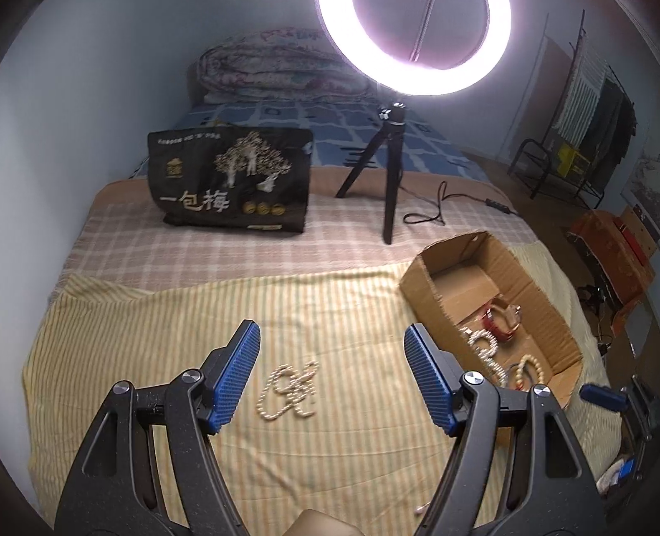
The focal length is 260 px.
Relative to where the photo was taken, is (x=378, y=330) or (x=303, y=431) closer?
(x=303, y=431)

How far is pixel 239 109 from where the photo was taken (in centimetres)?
75.6

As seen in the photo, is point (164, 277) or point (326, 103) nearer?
point (164, 277)

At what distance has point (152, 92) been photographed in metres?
0.459

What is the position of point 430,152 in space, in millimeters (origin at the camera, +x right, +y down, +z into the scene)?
(314, -359, 703)

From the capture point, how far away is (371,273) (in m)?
0.325

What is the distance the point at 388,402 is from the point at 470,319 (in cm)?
15.6

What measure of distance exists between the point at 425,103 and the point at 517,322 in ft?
5.554

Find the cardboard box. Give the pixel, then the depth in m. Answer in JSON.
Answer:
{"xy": [425, 288], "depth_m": 0.262}

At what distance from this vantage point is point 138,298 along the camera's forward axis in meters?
0.249

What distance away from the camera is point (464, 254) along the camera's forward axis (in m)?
0.350

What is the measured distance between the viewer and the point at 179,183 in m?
0.294

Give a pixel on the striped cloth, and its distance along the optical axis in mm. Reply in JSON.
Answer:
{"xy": [162, 329], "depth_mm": 237}

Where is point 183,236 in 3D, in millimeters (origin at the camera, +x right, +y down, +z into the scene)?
(-210, -43, 325)

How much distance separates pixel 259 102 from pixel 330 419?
1033 millimetres

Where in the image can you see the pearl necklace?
(289, 390)

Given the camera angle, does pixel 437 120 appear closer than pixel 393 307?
No

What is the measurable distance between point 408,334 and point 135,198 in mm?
495

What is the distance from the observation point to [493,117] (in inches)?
57.39

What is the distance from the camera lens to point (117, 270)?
27.1cm
